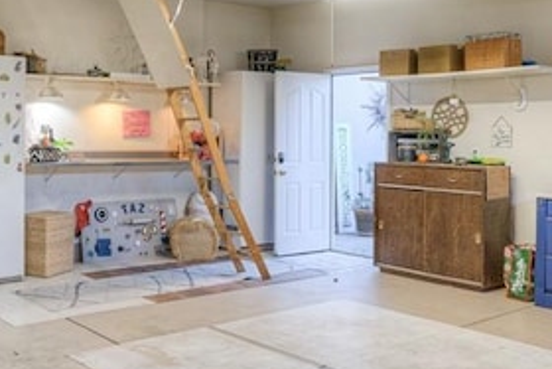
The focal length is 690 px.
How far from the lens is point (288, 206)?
26.9ft

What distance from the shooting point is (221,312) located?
5.47 meters

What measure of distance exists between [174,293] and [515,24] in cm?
405

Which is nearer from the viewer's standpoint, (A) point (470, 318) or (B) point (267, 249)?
(A) point (470, 318)

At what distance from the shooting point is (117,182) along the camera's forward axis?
7.59 meters

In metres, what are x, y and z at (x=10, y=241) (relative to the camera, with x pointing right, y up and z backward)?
(-2.45, -0.54, -6.06)

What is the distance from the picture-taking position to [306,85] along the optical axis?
840cm

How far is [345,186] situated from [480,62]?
4.02 metres

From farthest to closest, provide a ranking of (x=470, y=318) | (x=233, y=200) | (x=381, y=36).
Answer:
(x=381, y=36), (x=233, y=200), (x=470, y=318)

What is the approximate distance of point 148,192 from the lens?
789 cm

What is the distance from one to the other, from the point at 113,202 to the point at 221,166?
1655 millimetres

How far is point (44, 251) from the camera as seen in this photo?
249 inches

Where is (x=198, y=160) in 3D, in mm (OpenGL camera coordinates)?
(-862, 260, -7467)

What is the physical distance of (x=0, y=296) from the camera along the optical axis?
5.54 meters

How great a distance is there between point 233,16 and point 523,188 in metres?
3.94

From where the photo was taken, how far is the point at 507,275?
6579mm

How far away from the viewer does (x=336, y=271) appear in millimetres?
7386

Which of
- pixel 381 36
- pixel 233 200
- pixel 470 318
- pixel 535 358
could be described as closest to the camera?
pixel 535 358

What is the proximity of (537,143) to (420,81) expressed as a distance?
4.31 feet

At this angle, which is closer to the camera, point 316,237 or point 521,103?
point 521,103

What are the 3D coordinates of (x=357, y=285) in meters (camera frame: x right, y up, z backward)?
(0.72, -0.93, -6.74)

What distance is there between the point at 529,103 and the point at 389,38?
5.54ft
